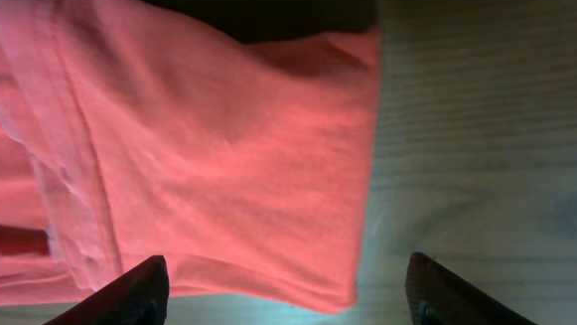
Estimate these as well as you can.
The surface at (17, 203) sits 7 in from the camera.
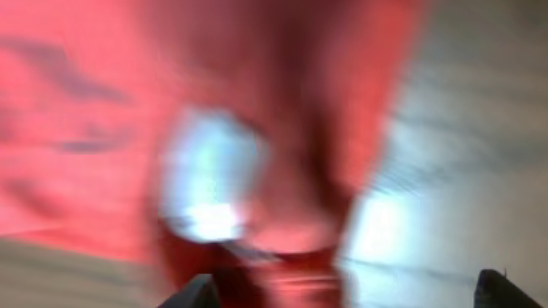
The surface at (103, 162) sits 8 in from the camera.
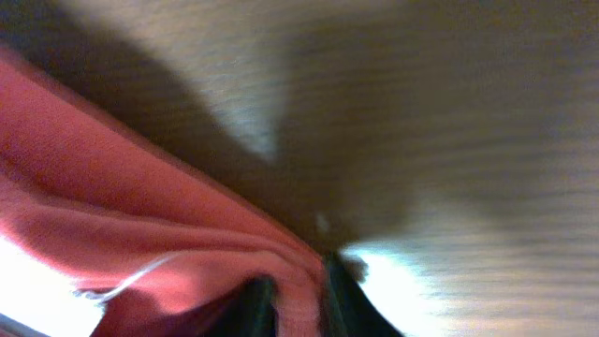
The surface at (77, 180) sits 4 in from the camera.
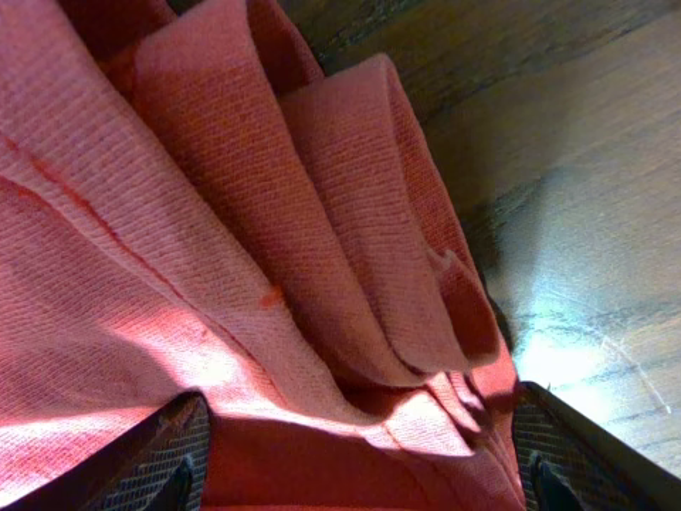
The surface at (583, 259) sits 3 in from the camera.
